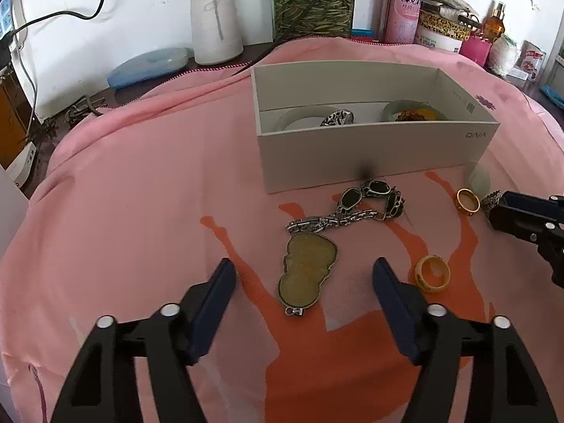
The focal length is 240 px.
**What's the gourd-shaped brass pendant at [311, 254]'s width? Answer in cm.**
2.1 cm

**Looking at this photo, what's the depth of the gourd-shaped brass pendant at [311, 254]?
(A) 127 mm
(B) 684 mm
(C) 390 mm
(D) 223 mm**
A

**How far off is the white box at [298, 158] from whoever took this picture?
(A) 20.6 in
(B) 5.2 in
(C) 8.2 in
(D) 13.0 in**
B

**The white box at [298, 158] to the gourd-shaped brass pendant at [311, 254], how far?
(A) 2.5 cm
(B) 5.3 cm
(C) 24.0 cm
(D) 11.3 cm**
B

